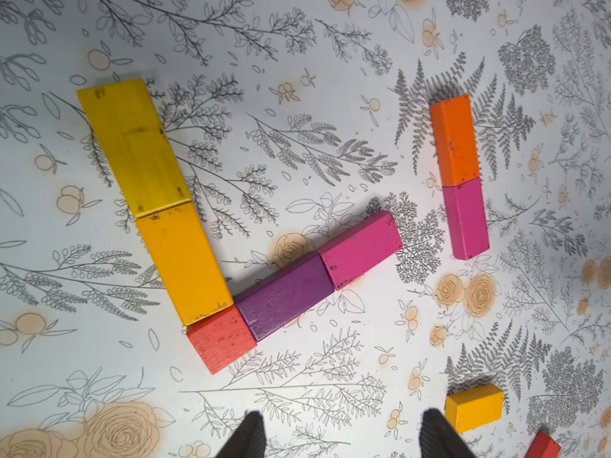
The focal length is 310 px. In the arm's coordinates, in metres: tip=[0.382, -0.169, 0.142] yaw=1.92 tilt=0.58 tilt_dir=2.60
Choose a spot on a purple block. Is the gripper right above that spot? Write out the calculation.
Purple block: at (291, 291)
Spot straight below the gripper: (261, 317)
Offset right in the picture ≈ 0.019 m
Offset up in the picture ≈ 0.013 m
Picture right, in the arm's axes = (cos(yaw), sin(yaw)) = (cos(1.92), sin(1.92)) = (-0.342, 0.940)
Picture up, in the arm's axes = (-sin(yaw), cos(yaw)) = (-0.940, -0.342)
Move = offset right × picture right + offset up × picture up = 0.019 × (-0.342, 0.940) + 0.013 × (-0.940, -0.342) = (-0.019, 0.013) m
New position = tip + move = (0.382, -0.169) + (-0.019, 0.013) = (0.363, -0.156) m
Distance to move = √((-0.019)² + 0.013²) = 0.023 m
Lined up (within 0.02 m)? 0.023 ≥ 0.02, so no
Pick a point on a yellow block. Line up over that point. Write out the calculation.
Yellow block: at (118, 106)
Spot straight below the gripper: (261, 317)
Offset right in the picture ≈ -0.066 m
Offset up in the picture ≈ 0.109 m
Picture right, in the arm's axes = (cos(yaw), sin(yaw)) = (cos(1.92), sin(1.92)) = (-0.342, 0.940)
Picture up, in the arm's axes = (-sin(yaw), cos(yaw)) = (-0.940, -0.342)
Move = offset right × picture right + offset up × picture up = -0.066 × (-0.342, 0.940) + 0.109 × (-0.940, -0.342) = (-0.080, -0.099) m
New position = tip + move = (0.382, -0.169) + (-0.080, -0.099) = (0.302, -0.268) m
Distance to move = √((-0.080)² + (-0.099)²) = 0.127 m
Lined up before the move (within 0.02 m)? 0.127 ≥ 0.02, so no
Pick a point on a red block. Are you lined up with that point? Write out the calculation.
Red block: at (541, 457)
Spot straight below the gripper: (261, 317)
Offset right in the picture ≈ 0.308 m
Offset up in the picture ≈ -0.200 m
Picture right, in the arm's axes = (cos(yaw), sin(yaw)) = (cos(1.92), sin(1.92)) = (-0.342, 0.940)
Picture up, in the arm's axes = (-sin(yaw), cos(yaw)) = (-0.940, -0.342)
Move = offset right × picture right + offset up × picture up = 0.308 × (-0.342, 0.940) + (-0.200) × (-0.940, -0.342) = (0.083, 0.358) m
New position = tip + move = (0.382, -0.169) + (0.083, 0.358) = (0.465, 0.189) m
Distance to move = √(0.083² + 0.358²) = 0.367 m
Lined up (within 0.02 m)? 0.367 ≥ 0.02, so no
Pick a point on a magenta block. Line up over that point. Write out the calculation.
Magenta block: at (463, 198)
Spot straight below the gripper: (261, 317)
Offset right in the picture ≈ 0.161 m
Offset up in the picture ≈ 0.070 m
Picture right, in the arm's axes = (cos(yaw), sin(yaw)) = (cos(1.92), sin(1.92)) = (-0.342, 0.940)
Picture up, in the arm's axes = (-sin(yaw), cos(yaw)) = (-0.940, -0.342)
Move = offset right × picture right + offset up × picture up = 0.161 × (-0.342, 0.940) + 0.070 × (-0.940, -0.342) = (-0.121, 0.127) m
New position = tip + move = (0.382, -0.169) + (-0.121, 0.127) = (0.261, -0.042) m
Distance to move = √((-0.121)² + 0.127²) = 0.175 m
Lined up before the move (within 0.02 m)? 0.175 ≥ 0.02, so no
